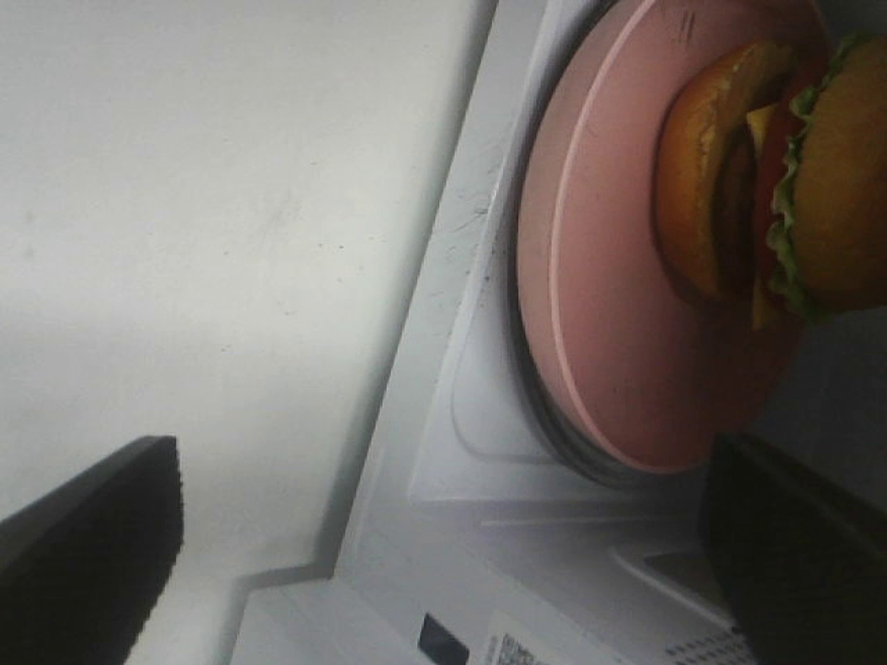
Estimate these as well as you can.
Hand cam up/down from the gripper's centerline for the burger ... up
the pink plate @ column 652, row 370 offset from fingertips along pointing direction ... 17.2 cm
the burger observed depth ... 24.4 cm
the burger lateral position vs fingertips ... right: 11.8 cm
